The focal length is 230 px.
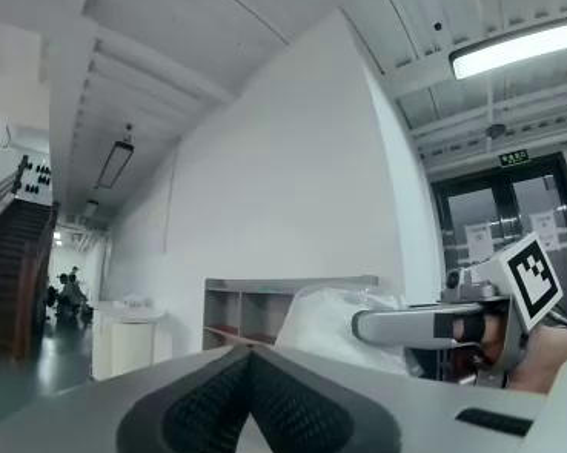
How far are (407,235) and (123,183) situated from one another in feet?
12.76

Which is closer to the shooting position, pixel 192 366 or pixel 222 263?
pixel 192 366

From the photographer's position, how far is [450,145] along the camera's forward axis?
2484mm

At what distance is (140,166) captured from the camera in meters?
2.79

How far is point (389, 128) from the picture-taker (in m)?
1.07

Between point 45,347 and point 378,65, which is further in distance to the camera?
point 45,347

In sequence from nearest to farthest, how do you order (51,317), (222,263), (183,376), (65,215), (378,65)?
(183,376) < (222,263) < (378,65) < (51,317) < (65,215)

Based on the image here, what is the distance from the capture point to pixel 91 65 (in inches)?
49.23

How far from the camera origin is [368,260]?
0.84 metres

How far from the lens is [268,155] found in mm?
1316

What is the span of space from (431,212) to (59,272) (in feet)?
24.63

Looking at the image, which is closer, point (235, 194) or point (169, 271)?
point (235, 194)

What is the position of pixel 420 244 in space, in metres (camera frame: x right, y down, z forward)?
(0.680, 0.090, 1.098)

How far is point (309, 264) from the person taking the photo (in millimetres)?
996

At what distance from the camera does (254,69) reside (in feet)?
5.33

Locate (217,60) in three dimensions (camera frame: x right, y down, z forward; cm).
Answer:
(-46.3, -127.4, 149.5)

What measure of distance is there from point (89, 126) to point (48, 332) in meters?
3.52

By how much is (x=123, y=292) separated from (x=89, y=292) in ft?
10.21

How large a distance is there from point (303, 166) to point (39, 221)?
5.53m

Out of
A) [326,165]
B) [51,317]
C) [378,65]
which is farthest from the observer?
[51,317]

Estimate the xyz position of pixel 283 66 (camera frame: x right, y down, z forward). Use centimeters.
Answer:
(3.0, -107.6, 139.3)

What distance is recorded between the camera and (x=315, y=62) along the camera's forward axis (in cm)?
120.7

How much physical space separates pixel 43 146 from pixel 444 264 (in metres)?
9.02
